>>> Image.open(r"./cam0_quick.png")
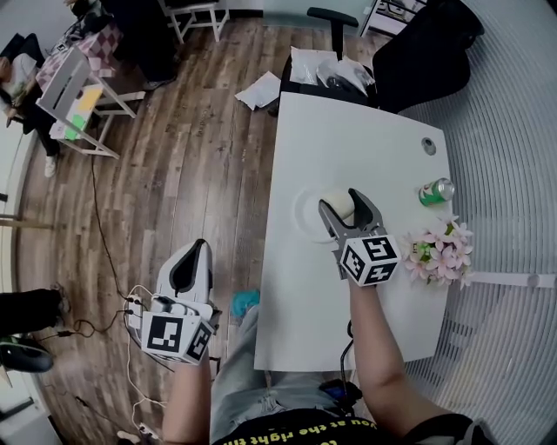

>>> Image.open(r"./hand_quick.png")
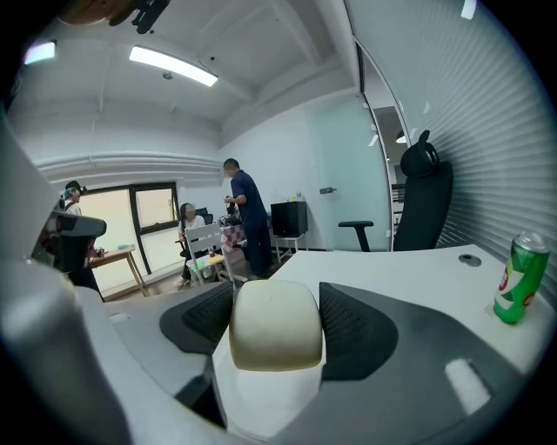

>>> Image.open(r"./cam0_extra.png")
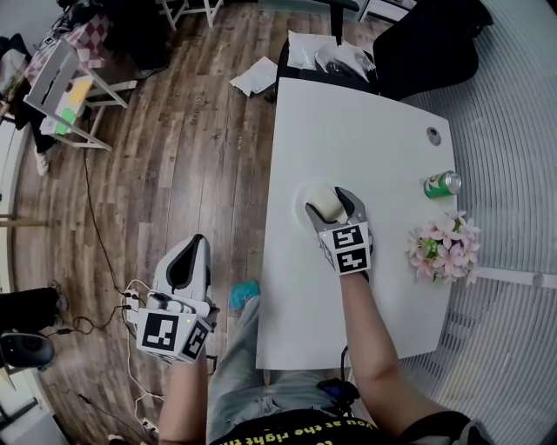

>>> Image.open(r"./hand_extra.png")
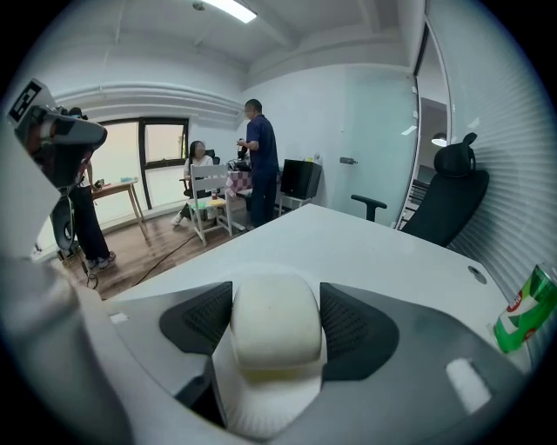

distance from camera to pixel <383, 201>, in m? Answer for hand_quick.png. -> 1.42
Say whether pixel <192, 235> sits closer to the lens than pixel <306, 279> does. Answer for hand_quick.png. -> No
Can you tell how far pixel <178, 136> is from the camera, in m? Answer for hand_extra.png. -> 2.02
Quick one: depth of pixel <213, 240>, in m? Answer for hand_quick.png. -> 1.30
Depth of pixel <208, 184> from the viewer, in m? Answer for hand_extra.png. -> 1.16
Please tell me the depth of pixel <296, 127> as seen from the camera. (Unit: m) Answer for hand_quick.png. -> 1.85
